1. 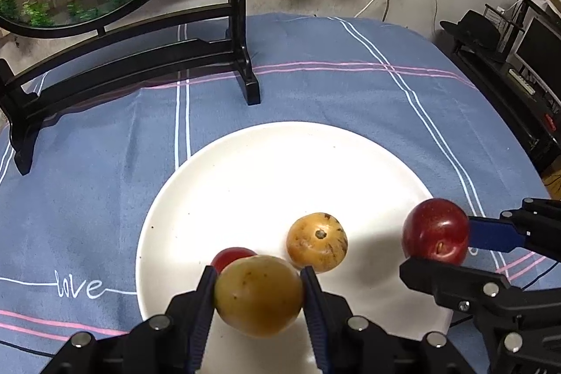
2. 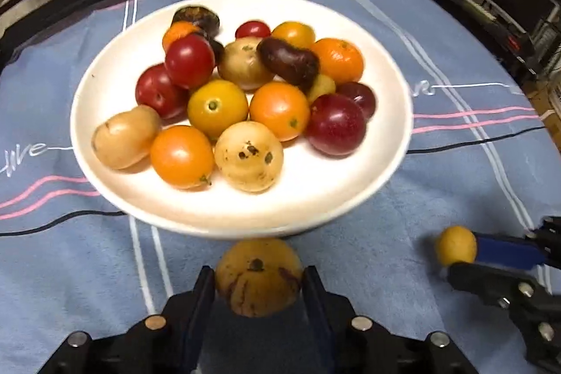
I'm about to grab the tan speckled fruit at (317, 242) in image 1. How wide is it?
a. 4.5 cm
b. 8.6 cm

a

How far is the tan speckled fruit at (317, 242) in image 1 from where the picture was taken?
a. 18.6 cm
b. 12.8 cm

a

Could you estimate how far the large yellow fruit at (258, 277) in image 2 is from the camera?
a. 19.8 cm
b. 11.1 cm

b

